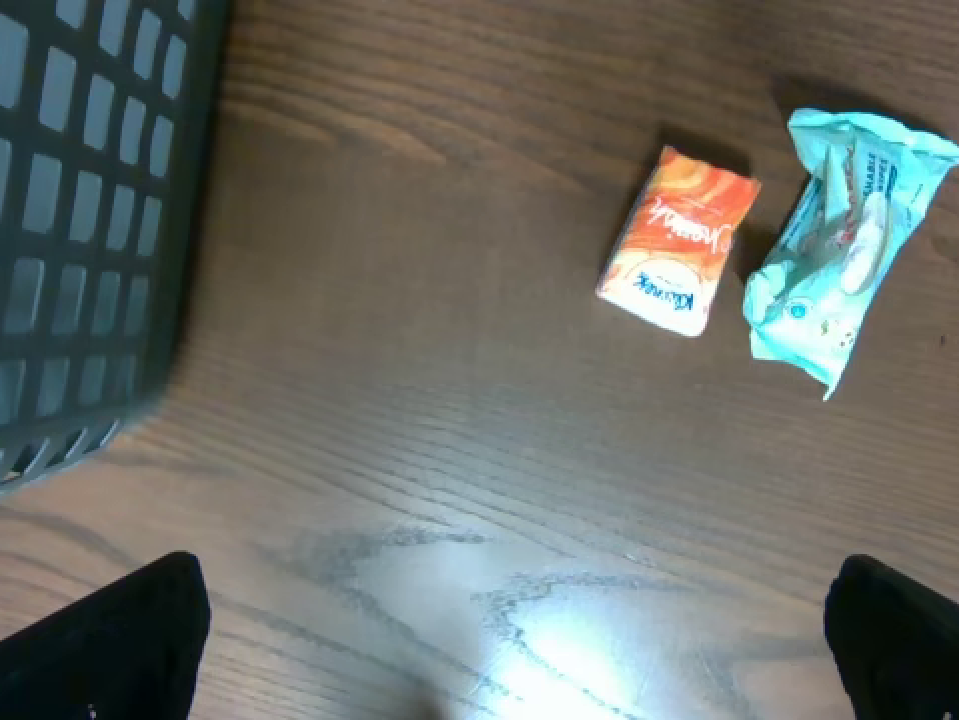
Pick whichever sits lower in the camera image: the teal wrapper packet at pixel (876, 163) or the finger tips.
The finger tips
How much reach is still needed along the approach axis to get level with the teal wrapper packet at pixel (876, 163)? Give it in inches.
8.2 in
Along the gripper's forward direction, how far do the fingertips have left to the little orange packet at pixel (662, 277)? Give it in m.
0.203 m
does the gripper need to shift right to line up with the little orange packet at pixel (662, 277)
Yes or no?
Yes
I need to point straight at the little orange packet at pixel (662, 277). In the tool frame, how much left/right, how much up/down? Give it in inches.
Right by 2.6 in / down by 0.8 in
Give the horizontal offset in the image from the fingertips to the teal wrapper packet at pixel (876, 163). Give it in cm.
Right by 15.2 cm
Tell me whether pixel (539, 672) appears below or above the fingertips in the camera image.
Below
